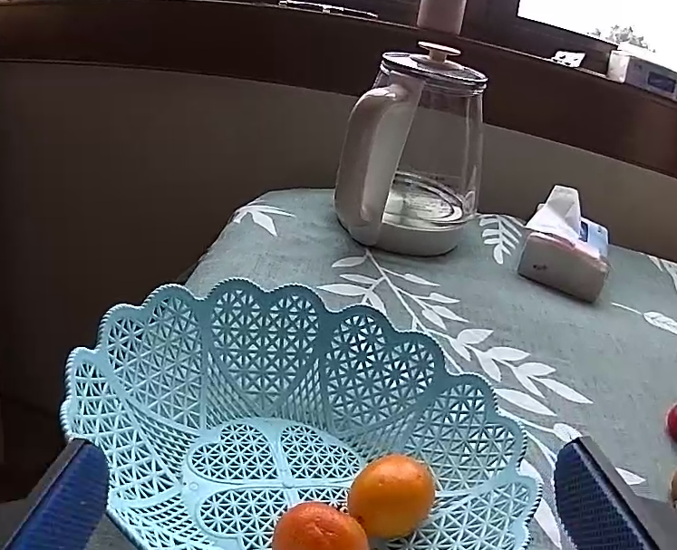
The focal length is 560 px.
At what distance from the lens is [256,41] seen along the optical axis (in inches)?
29.55

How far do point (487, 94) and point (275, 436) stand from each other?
62.2cm

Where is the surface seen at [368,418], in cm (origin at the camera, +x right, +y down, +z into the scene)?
(1.7, 8.2, 31.2)

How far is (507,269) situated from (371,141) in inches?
8.08

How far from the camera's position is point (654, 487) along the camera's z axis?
0.302m

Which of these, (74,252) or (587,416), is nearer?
(587,416)

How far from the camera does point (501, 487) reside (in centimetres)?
24.5

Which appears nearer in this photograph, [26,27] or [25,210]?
[26,27]

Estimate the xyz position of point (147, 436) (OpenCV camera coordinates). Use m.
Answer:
(-0.091, 0.077, 0.247)

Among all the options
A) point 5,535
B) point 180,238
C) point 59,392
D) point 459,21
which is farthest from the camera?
point 59,392

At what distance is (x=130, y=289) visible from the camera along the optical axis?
0.926 metres

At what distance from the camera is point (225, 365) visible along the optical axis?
0.305 m

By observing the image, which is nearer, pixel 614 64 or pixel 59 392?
pixel 614 64

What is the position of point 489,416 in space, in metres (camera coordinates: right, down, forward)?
(0.081, 0.075, 0.283)

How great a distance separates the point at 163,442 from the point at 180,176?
64.9cm

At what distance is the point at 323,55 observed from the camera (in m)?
0.749

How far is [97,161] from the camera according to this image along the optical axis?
33.16 inches

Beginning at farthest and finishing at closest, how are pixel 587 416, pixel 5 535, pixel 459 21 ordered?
pixel 459 21 → pixel 587 416 → pixel 5 535

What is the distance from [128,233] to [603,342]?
74.0 cm

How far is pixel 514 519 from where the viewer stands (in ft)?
0.715

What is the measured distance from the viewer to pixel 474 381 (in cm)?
29.8

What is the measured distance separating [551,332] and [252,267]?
25.8 centimetres

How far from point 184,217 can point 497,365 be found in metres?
0.611
